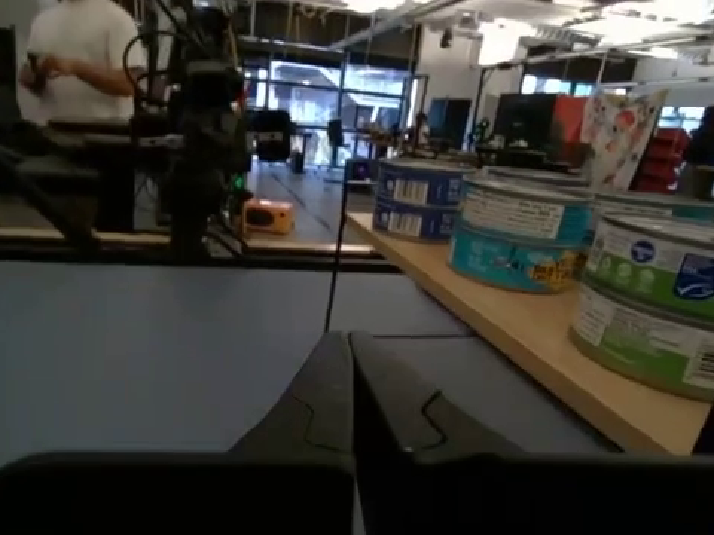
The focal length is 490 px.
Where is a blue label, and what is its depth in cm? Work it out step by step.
Position in the image: (702, 269)
Edges: (695, 299), (706, 257)
Size in the image = √((706 − 695)² + (299 − 257)²) = 43 px
True size ≈ 1.7 cm
Distance from the camera = focal length × true size / size in the image = 490 × 1.7 / 43 = 19.4 cm
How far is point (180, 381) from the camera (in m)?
0.439
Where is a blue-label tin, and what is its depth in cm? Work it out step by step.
Position in the image: (524, 266)
Edges: (506, 289), (517, 241)
Size in the image = √((517 − 506)² + (289 − 241)²) = 49 px
True size ≈ 3.2 cm
Distance from the camera = focal length × true size / size in the image = 490 × 3.2 / 49 = 32.0 cm
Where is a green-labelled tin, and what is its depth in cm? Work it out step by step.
Position in the image: (659, 348)
Edges: (656, 388), (680, 316)
Size in the image = √((680 − 656)² + (388 − 316)²) = 76 px
True size ≈ 3.2 cm
Distance from the camera = focal length × true size / size in the image = 490 × 3.2 / 76 = 20.6 cm
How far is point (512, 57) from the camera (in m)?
5.255
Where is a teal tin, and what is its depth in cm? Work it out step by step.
Position in the image: (515, 210)
Edges: (522, 239), (530, 185)
Size in the image = √((530 − 522)² + (239 − 185)²) = 55 px
True size ≈ 3.5 cm
Distance from the camera = focal length × true size / size in the image = 490 × 3.5 / 55 = 31.2 cm
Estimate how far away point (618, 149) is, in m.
5.379
